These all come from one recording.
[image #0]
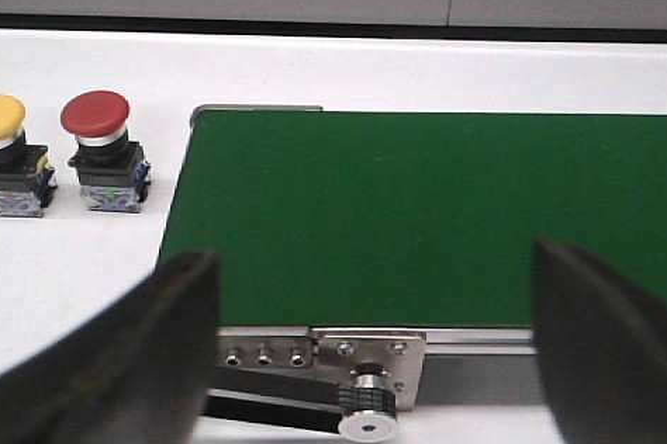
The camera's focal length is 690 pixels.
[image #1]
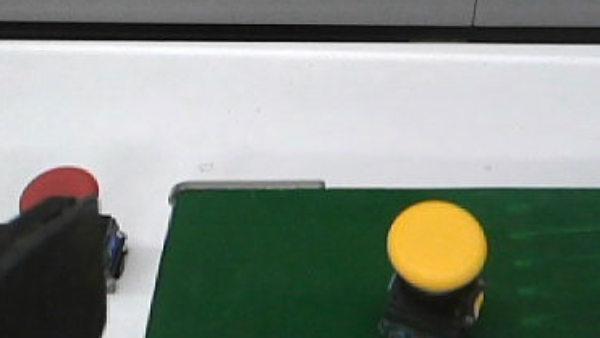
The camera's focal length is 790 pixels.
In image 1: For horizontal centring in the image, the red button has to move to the right.
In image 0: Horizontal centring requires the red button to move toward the right.
